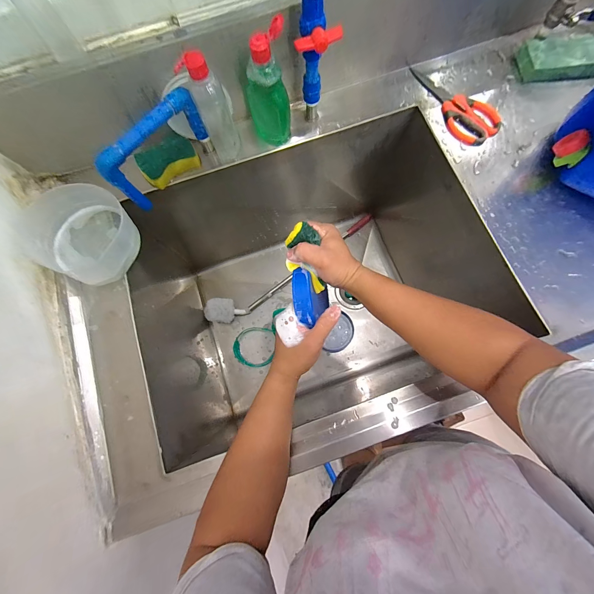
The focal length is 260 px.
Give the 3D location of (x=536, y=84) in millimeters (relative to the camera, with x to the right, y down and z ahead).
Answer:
(458, -407, 506)

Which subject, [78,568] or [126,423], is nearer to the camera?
[78,568]

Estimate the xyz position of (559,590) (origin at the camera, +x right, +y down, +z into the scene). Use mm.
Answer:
(136, 152, 137)

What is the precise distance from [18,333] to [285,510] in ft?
3.17

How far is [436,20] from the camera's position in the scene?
462 mm

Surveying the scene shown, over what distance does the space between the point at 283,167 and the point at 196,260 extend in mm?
431

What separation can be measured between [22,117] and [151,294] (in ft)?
1.12

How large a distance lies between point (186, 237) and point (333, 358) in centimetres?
56.4

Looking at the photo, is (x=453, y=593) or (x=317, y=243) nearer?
(x=453, y=593)

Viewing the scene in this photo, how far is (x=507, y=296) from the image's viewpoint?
0.45 meters

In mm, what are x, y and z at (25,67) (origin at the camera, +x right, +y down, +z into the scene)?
(-411, -347, 400)

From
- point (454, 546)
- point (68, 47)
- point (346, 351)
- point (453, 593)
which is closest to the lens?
point (453, 593)

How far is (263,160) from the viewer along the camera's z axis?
0.88 meters

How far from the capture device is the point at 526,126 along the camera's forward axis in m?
0.49

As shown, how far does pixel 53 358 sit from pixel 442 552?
51.7 cm

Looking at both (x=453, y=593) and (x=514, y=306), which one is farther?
(x=514, y=306)

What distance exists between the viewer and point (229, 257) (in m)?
0.92

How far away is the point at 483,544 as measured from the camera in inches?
6.82

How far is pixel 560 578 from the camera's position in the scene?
0.14 meters

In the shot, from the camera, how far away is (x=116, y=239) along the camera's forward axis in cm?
42.6

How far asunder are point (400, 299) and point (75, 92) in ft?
2.05

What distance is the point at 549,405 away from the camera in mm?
209

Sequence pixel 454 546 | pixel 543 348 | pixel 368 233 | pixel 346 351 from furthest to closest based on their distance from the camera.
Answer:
pixel 368 233 → pixel 346 351 → pixel 543 348 → pixel 454 546
